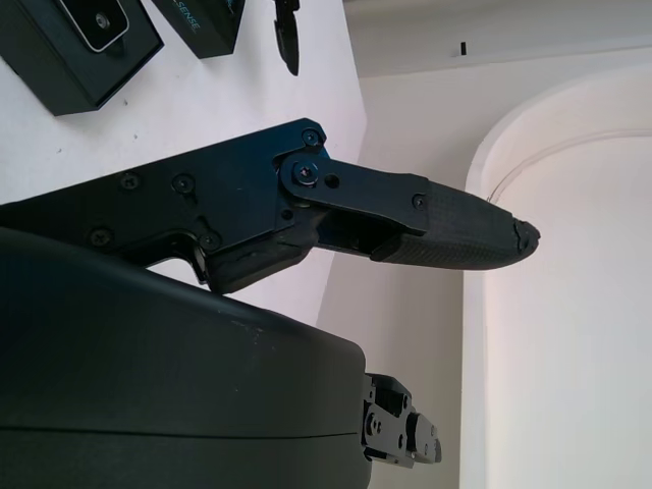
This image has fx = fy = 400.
Behind point (x=103, y=227), at a greater camera distance, sits point (x=83, y=167), by 0.20 metres.
The depth of point (x=168, y=117) is 0.35 metres.
Looking at point (x=221, y=134) and point (x=535, y=371), what sits nearer the lens is point (x=221, y=134).
In this image, the depth of point (x=612, y=432) is roughly 0.65 metres.
